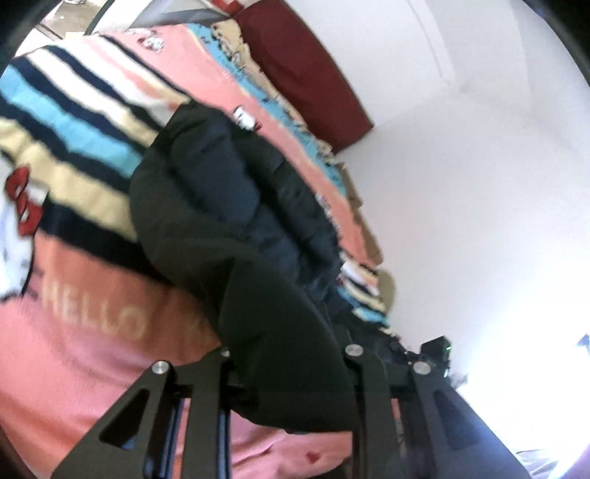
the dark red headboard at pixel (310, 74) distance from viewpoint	129.4 cm
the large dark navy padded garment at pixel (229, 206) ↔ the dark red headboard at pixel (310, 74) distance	162.0 cm
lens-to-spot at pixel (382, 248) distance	126.8 cm
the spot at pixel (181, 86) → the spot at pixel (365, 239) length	120.3 cm
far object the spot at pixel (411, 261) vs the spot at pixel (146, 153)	The spot at pixel (411, 261)
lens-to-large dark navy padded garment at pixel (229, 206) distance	25.9 cm
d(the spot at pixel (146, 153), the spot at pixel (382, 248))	126.9 cm
